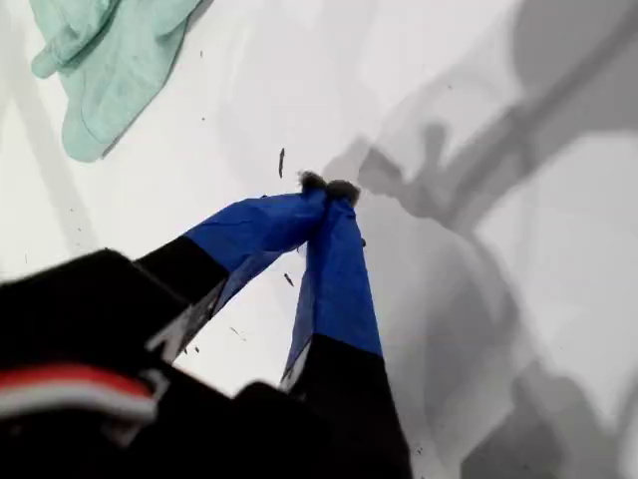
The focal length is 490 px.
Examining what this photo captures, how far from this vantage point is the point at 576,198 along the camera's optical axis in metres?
0.15

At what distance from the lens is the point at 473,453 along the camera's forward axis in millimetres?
184

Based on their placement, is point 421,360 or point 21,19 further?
point 21,19

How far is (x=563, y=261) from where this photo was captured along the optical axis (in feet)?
0.51

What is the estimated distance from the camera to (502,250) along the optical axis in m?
0.17

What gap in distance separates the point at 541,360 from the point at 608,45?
0.10 metres

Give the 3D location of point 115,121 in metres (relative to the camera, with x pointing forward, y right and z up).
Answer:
(0.267, -0.109, 0.064)

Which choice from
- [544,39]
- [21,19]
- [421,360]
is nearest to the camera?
[544,39]

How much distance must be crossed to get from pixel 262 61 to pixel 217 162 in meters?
0.05

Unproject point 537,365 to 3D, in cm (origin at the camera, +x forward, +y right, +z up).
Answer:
(16.5, 7.4, -4.2)

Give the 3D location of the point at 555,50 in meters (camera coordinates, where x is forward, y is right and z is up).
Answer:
(0.146, 0.071, 0.056)

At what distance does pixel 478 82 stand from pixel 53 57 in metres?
0.22

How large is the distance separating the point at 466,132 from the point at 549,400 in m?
0.09

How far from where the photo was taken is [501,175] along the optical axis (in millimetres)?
161

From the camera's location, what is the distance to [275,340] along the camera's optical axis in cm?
23.4

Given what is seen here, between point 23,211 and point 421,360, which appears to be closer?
point 421,360

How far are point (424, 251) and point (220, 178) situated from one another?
4.25 inches

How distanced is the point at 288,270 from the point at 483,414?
0.322ft

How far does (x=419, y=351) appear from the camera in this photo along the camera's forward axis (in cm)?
19.0

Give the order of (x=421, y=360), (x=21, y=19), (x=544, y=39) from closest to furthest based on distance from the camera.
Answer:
(x=544, y=39) → (x=421, y=360) → (x=21, y=19)

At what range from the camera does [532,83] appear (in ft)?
0.49

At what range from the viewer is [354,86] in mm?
187
